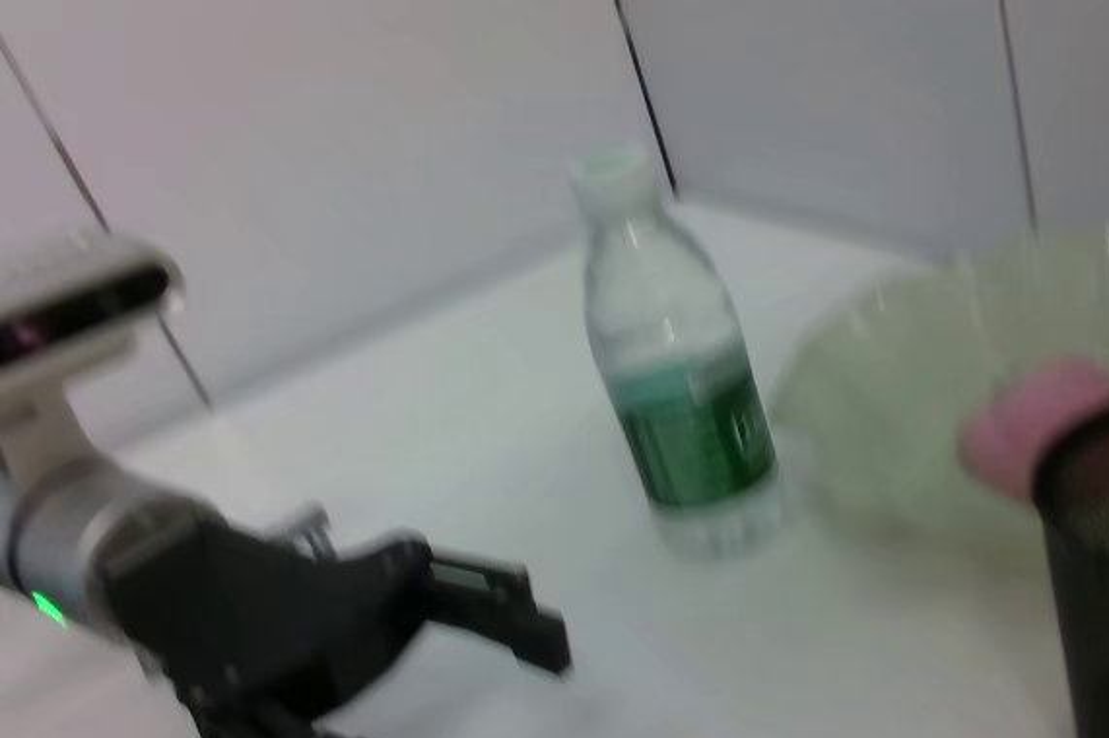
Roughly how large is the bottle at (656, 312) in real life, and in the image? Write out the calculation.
Physical size ~ 17.3 cm
Edges: (603, 152), (736, 550)
Apparent size = sqrt((736 - 603)**2 + (550 - 152)**2) = 420 px
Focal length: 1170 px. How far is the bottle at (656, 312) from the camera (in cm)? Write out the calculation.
Distance from the camera = focal length * physical size / apparent size = 1170 * 17.3 / 420 = 48.2 cm
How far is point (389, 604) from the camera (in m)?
0.36
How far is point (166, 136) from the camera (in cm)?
78.0
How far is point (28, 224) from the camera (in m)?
0.77
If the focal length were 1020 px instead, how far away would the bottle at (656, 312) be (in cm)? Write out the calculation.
Distance from the camera = focal length * physical size / apparent size = 1020 * 17.3 / 420 = 42.0 cm
